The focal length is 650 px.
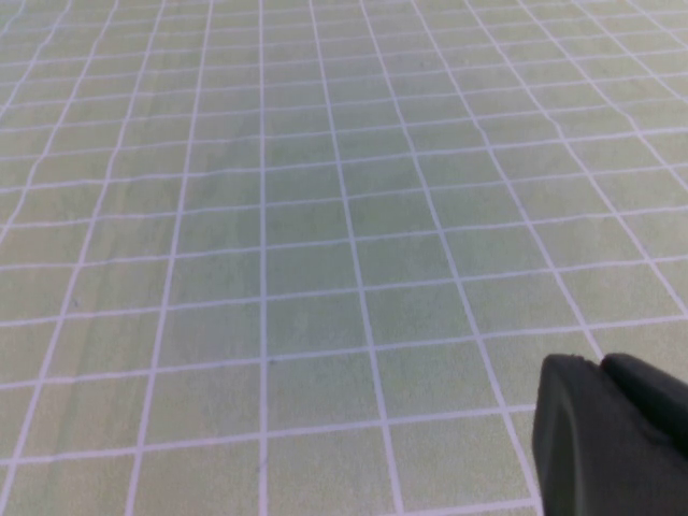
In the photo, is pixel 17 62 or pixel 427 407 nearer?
pixel 427 407

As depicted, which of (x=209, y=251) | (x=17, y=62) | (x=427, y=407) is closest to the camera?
(x=427, y=407)

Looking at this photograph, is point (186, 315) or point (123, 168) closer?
point (186, 315)

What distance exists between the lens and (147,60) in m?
0.578

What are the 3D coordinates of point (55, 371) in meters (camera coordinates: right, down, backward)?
(-0.140, 0.052, -0.322)

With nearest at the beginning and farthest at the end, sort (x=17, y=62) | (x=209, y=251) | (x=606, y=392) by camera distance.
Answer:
(x=606, y=392), (x=209, y=251), (x=17, y=62)

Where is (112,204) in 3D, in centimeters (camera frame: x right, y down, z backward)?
(-14.7, -4.0, -42.1)

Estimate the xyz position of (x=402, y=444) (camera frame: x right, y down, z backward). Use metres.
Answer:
(0.027, 0.077, -0.283)

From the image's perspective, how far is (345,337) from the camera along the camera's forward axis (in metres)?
0.329

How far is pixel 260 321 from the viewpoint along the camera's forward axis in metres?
0.340

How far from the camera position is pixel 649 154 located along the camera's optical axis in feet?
1.410

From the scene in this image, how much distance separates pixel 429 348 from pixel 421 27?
382mm

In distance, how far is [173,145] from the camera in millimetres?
471

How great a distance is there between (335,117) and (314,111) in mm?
20

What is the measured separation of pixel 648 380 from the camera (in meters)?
0.098

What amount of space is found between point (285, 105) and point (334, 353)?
253 mm

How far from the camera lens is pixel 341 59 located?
56.2 cm

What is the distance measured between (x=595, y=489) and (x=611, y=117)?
44.9 centimetres

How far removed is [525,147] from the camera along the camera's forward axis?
444 mm

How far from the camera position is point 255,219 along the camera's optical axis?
403 mm

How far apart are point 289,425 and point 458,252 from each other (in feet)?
0.472

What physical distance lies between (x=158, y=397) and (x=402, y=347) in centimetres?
12.0

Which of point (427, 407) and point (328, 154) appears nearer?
point (427, 407)
